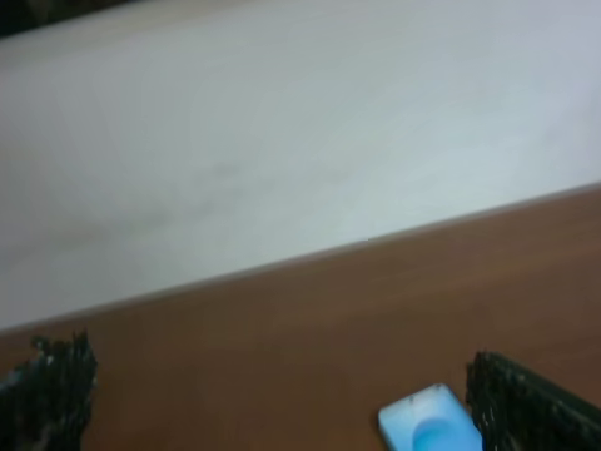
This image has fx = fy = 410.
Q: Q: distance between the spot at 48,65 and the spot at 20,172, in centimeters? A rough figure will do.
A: 15 cm
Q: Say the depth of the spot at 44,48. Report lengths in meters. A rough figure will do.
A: 0.46 m
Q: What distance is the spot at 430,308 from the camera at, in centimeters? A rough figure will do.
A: 49 cm
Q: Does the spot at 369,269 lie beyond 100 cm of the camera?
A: no
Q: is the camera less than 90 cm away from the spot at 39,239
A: yes
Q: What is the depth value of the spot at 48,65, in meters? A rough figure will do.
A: 0.47 m
